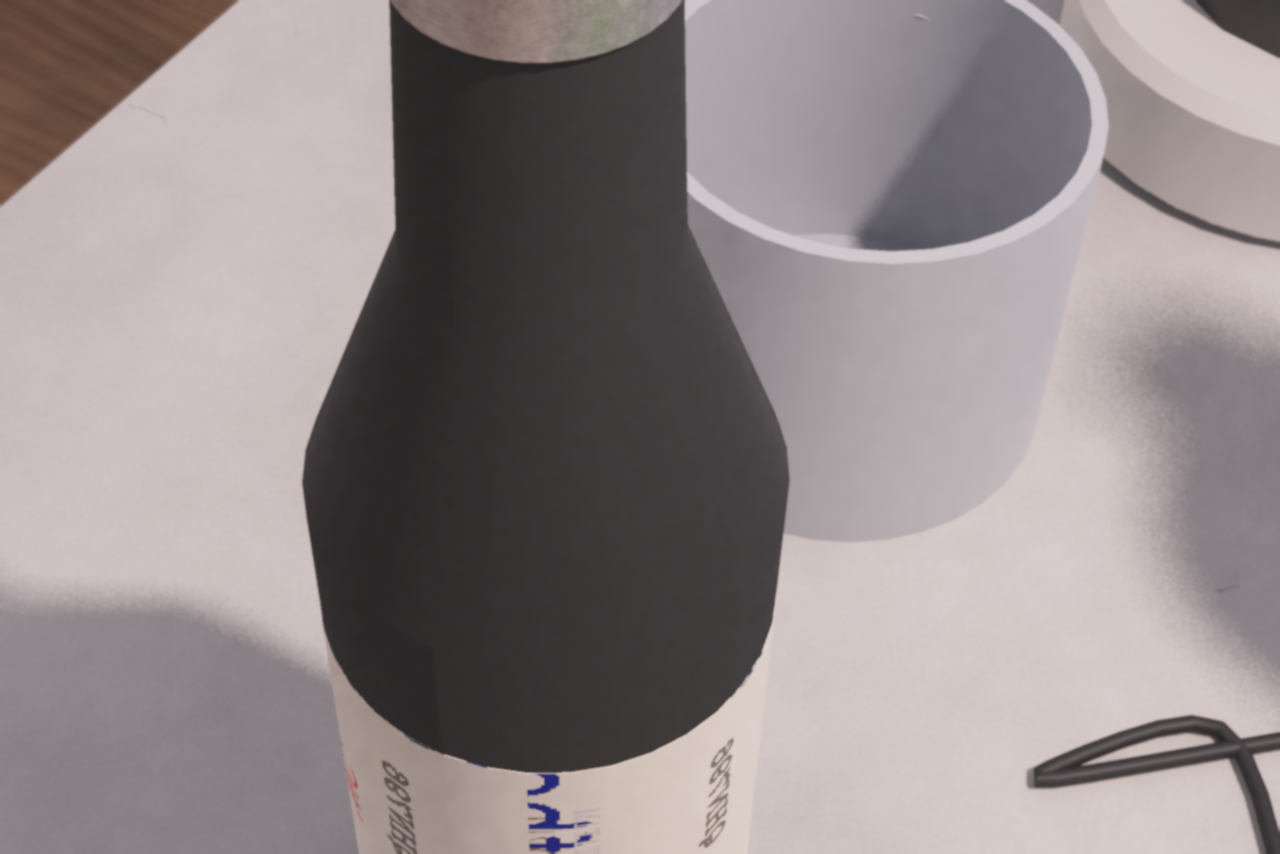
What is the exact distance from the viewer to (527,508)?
23.3cm

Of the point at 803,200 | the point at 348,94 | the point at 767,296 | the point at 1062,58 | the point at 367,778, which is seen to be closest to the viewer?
the point at 367,778

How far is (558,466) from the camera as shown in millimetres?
230

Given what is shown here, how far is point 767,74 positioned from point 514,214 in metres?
0.242

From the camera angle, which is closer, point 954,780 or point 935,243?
point 954,780

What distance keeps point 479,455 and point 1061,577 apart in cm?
22.2

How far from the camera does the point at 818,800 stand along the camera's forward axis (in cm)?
39.1

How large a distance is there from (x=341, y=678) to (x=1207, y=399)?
24.8cm

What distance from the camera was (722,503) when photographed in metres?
0.244

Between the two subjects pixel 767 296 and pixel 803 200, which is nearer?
pixel 767 296

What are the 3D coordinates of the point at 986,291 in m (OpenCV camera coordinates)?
(0.062, -0.024, 0.382)

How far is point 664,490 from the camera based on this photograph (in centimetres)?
23.7

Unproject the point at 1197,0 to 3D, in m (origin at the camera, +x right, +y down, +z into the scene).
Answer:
(0.128, -0.098, 0.490)

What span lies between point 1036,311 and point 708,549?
0.171m

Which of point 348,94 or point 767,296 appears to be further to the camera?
point 348,94

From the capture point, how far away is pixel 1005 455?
43.1 cm

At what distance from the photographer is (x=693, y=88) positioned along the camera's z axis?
43.0 centimetres

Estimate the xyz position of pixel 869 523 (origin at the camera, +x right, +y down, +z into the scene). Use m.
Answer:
(0.046, 0.019, 0.426)

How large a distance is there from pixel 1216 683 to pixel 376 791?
0.193 metres

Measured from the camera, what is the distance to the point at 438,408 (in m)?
0.230

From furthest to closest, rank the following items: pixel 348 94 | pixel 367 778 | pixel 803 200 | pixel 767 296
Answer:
1. pixel 348 94
2. pixel 803 200
3. pixel 767 296
4. pixel 367 778

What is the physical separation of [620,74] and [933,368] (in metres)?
0.202

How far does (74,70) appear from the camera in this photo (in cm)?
161.2
